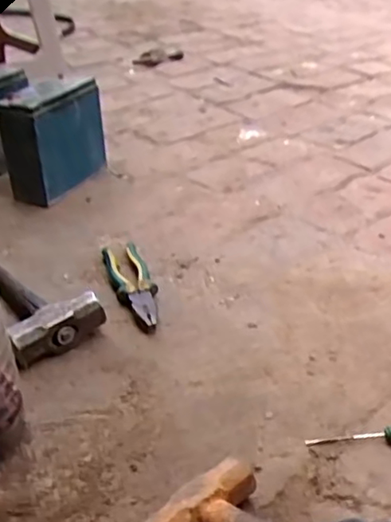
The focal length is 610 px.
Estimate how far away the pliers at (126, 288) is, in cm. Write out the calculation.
Edge pixels: (107, 246), (151, 332)
Real span across the line of sight ≈ 12.8 cm
Span in pixels = √((151 − 107)² + (332 − 246)²) = 97 px
Distance = focal length × real span / span in pixels = 610 × 12.8 / 97 = 80.5 cm
